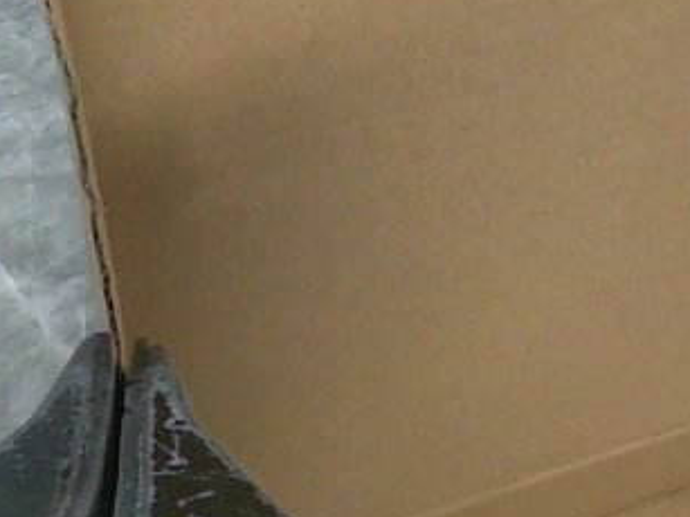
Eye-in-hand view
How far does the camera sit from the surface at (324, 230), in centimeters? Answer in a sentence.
The surface at (324, 230) has a depth from the camera of 19.9 centimeters.

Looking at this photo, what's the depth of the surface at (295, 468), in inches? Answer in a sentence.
The depth of the surface at (295, 468) is 8.6 inches.

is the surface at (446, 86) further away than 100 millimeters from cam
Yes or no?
Yes

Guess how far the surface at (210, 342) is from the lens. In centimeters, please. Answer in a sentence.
From the lens, the surface at (210, 342) is about 19.6 centimeters away.

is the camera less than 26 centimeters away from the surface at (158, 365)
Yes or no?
Yes

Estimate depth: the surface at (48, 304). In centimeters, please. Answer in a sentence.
The distance from the camera to the surface at (48, 304) is 30.8 centimeters.

